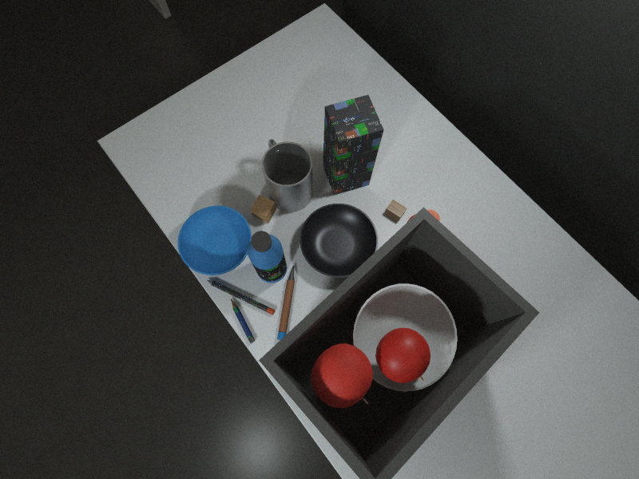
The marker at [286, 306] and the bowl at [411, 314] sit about 23 centimetres from each other.
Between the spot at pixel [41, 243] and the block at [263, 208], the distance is 106 centimetres.
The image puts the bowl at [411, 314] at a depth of 63 centimetres.
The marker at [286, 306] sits 73 centimetres from the camera.
